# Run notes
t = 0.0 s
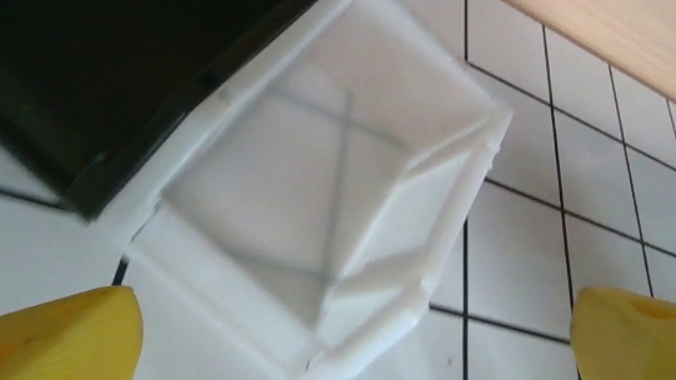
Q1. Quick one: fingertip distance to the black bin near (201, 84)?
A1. Roughly 12.4cm

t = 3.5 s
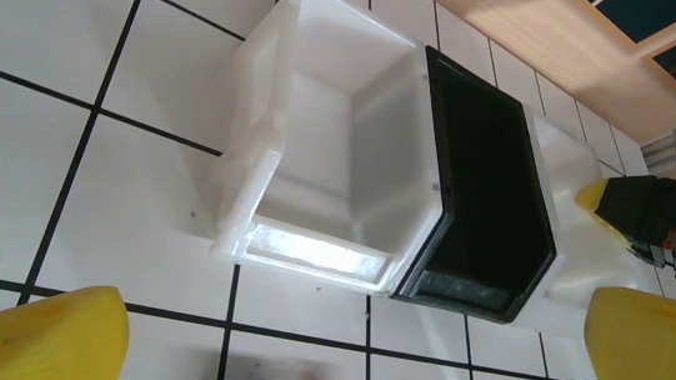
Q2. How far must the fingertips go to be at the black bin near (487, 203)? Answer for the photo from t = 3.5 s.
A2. Roughly 34.8cm

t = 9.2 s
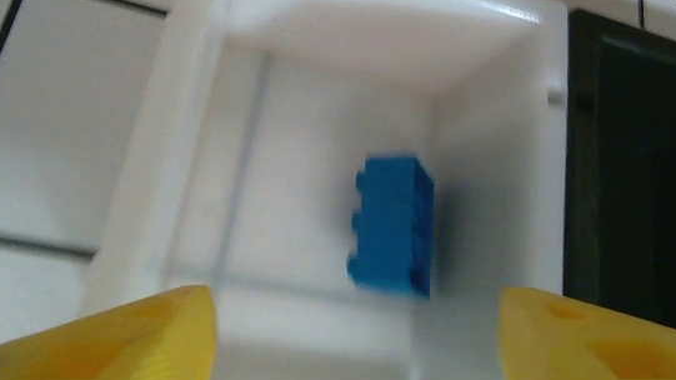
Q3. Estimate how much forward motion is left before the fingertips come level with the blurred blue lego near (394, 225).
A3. Roughly 7.1cm

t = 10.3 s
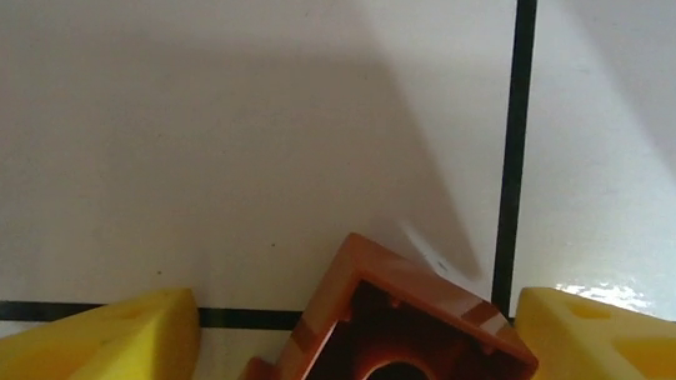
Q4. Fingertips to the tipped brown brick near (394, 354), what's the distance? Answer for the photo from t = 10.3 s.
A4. Roughly 2.1cm

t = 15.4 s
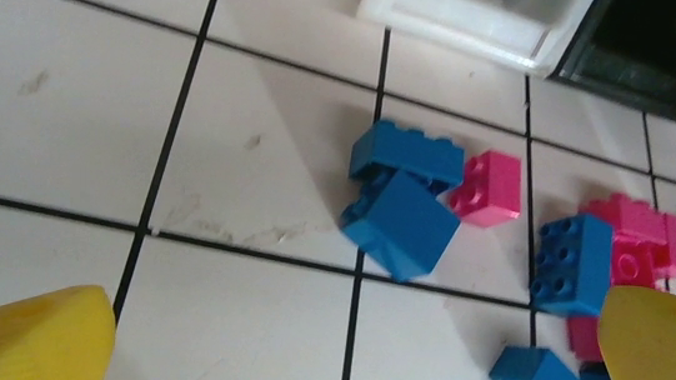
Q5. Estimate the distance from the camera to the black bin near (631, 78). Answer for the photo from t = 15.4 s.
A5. Roughly 29.5cm

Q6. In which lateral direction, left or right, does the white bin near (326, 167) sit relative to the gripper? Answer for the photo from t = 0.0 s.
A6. Left

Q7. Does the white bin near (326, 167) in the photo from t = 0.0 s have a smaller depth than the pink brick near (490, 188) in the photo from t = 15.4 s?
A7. Nope

